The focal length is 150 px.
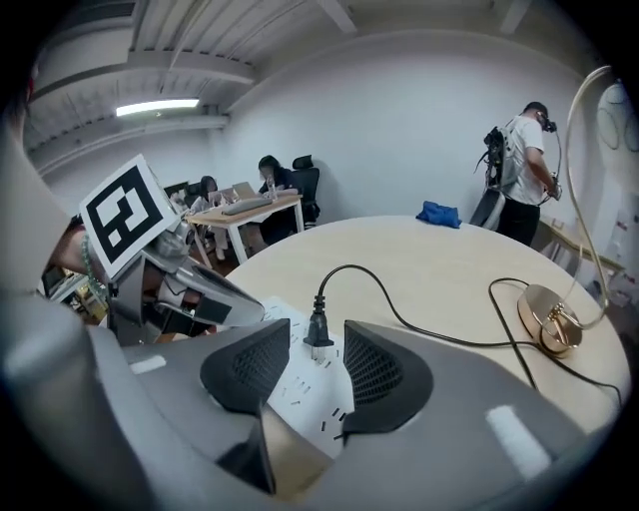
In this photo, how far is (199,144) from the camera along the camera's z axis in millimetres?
2375

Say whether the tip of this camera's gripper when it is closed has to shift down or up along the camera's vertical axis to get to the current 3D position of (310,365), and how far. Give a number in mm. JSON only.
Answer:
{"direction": "down", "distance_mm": 64}

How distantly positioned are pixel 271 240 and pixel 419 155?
178.2 centimetres

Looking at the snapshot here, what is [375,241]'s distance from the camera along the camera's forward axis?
15.58 inches

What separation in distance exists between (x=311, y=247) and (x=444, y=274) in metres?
0.311

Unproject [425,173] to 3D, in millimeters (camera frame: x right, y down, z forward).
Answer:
(1037, -776, 1208)

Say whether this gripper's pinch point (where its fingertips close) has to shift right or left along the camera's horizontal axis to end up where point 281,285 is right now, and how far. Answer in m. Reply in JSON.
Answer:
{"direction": "left", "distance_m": 0.065}

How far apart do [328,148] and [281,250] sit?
1.749 m

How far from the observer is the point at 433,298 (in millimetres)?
199

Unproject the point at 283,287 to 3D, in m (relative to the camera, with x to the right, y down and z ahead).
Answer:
(-0.068, 0.065, 0.262)

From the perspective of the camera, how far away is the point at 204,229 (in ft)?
5.883

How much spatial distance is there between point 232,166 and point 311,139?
78.53 inches

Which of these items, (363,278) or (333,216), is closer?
(363,278)

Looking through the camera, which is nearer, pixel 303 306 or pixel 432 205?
pixel 303 306

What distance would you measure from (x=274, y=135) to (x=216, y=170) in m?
2.169

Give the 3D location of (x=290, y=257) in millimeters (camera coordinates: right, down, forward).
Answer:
(-72, 15, 349)

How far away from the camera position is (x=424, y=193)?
1.295 metres

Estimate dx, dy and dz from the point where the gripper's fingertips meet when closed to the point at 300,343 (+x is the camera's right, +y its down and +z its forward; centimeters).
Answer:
(-1.6, 5.0, 4.6)

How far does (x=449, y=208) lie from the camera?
442 mm

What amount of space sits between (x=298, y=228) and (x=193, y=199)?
1845mm

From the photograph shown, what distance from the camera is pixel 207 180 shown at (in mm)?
1503

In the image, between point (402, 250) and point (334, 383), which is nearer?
point (334, 383)

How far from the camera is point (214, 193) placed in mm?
1343

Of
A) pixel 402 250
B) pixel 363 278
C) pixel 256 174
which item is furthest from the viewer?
pixel 256 174

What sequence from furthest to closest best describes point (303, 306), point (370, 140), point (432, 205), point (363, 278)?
point (370, 140) > point (432, 205) > point (363, 278) > point (303, 306)

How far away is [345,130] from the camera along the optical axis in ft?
4.610

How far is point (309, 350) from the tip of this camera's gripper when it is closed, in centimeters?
6.7
